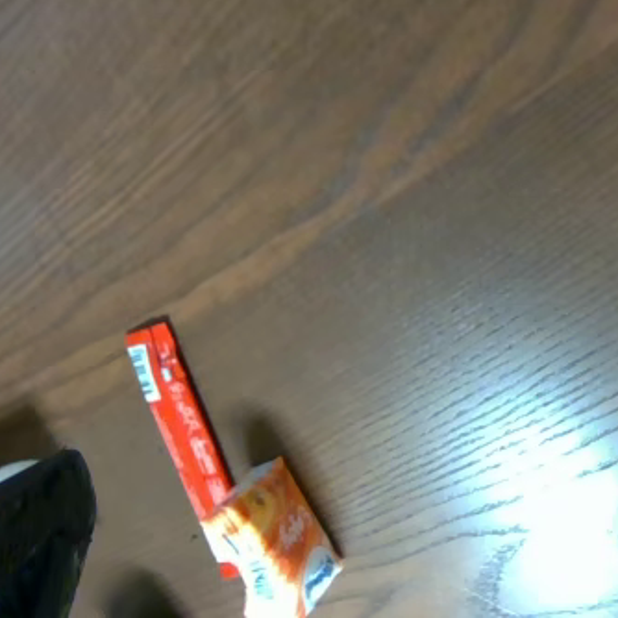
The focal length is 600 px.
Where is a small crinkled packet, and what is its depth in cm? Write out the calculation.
Location: (265, 533)
Edge pixels: (237, 566), (317, 522)
Size in pixels = √((317 − 237)² + (566 − 522)²) = 91 px
Real size ≈ 4.9 cm
Depth = focal length × real size / size in pixels = 600 × 4.9 / 91 = 32.3 cm
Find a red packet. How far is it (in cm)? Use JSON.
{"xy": [154, 350], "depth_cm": 33.8}
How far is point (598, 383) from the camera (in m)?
0.277
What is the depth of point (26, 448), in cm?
39.6
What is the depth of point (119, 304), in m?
0.346
